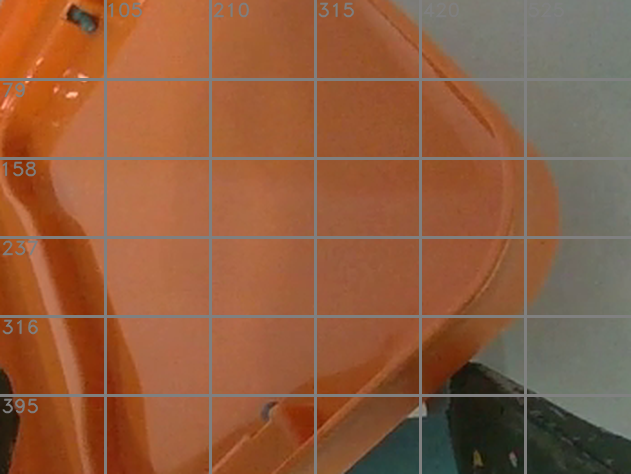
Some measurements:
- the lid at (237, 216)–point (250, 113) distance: 2.7 centimetres
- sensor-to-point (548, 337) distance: 21.8 centimetres
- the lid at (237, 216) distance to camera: 20.1 centimetres
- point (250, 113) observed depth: 20.5 centimetres
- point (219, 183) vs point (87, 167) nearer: point (219, 183)
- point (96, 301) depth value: 23.5 centimetres
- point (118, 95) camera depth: 25.6 centimetres
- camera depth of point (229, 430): 18.2 centimetres
